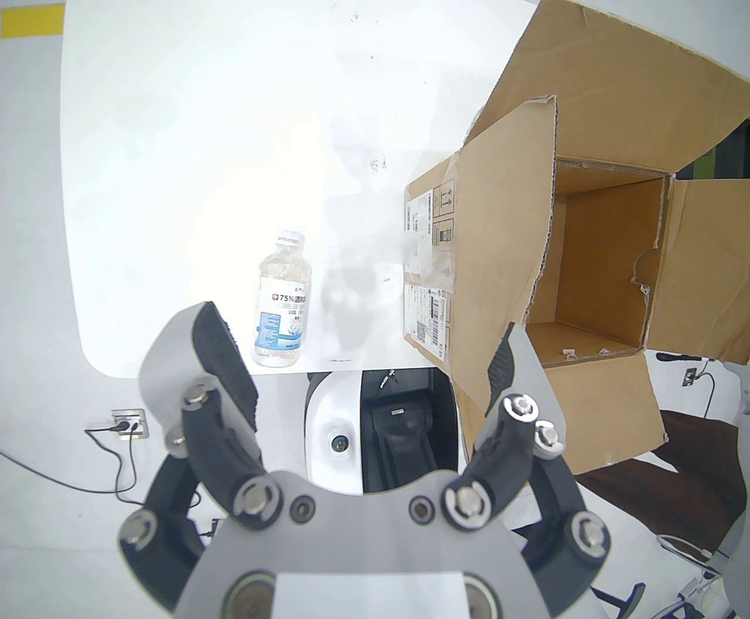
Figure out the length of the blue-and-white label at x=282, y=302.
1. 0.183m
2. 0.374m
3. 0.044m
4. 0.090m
4
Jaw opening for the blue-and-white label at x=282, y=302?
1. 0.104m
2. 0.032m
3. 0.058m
3
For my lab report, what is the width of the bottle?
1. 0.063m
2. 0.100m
1
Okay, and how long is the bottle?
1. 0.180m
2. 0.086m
1
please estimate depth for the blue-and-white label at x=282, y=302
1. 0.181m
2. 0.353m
2
